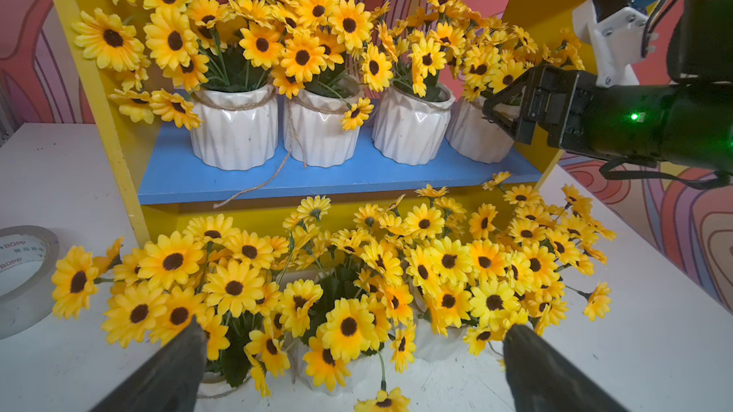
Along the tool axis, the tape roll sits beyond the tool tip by 0.14 m.
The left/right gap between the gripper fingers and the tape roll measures 0.32 m left.
